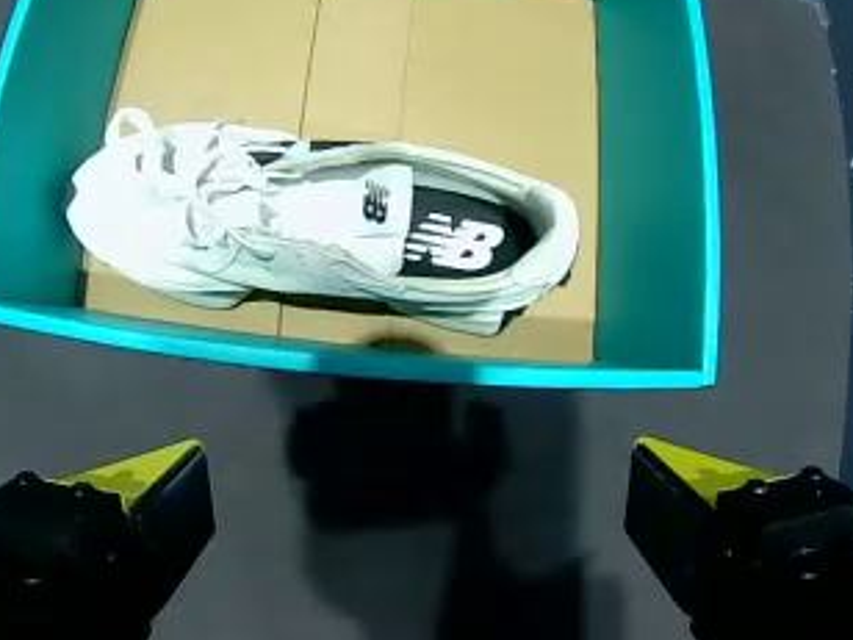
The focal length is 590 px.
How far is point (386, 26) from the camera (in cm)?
40.1
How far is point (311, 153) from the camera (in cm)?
28.7
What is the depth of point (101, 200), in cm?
29.6
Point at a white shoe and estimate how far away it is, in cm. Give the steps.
Location: (311, 231)
Opposite edges: (312, 301), (331, 147)
Apparent size = √((331 - 312)² + (301 - 147)²) = 155 px
Real size ≈ 7.6 cm
Distance from the camera = focal length × real size / apparent size = 590 × 7.6 / 155 = 28.9 cm
